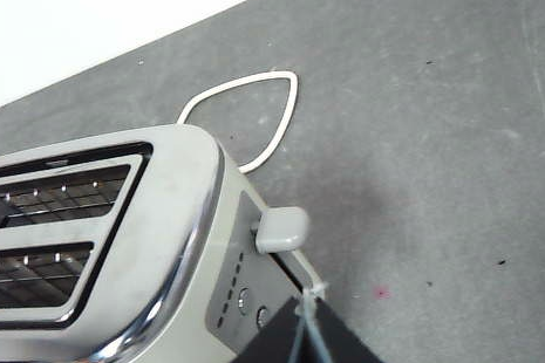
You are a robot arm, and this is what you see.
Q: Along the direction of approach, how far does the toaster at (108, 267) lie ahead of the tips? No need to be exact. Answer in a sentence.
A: Along where the gripper points, the separation between its tips and the toaster at (108, 267) is 0.11 m.
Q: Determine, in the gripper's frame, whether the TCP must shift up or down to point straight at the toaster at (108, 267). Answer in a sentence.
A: In the end effector's frame, pointing straight at the toaster at (108, 267) requires the gripper to move down.
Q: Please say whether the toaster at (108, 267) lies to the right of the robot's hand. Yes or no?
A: no
